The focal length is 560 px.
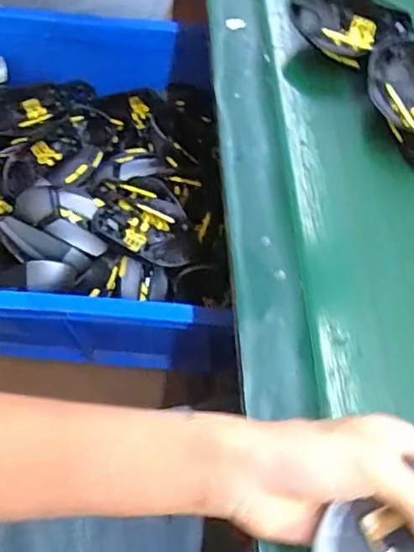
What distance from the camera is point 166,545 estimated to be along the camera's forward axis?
478 millimetres

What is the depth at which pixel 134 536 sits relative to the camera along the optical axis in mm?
465

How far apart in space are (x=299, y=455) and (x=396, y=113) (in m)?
0.303

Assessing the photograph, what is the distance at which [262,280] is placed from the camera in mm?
423

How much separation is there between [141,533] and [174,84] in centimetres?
62.7

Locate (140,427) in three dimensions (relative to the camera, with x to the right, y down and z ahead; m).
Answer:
(-0.035, 0.081, 0.307)

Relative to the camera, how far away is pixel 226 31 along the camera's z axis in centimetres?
53.2

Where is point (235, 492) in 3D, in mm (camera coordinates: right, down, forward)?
(15, 112, 293)

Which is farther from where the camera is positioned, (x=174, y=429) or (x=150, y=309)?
(x=150, y=309)

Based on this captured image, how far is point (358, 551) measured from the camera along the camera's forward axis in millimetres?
284

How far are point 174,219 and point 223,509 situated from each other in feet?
1.319

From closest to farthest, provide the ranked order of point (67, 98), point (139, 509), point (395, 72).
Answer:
point (139, 509), point (395, 72), point (67, 98)

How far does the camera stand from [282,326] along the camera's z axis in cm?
40.3

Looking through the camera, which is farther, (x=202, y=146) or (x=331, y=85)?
(x=202, y=146)

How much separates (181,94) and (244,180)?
0.442 metres

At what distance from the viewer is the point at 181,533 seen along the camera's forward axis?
1.616 feet

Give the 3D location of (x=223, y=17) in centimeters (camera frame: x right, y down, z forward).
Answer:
(1.6, -25.2, 54.5)

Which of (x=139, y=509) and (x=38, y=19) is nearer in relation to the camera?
(x=139, y=509)

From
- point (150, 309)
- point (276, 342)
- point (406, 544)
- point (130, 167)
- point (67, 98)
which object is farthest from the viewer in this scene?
point (67, 98)

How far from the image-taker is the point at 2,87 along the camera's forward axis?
31.86 inches

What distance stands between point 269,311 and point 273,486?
0.489 ft

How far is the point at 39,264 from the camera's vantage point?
629 mm

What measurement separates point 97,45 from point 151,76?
3.37 inches
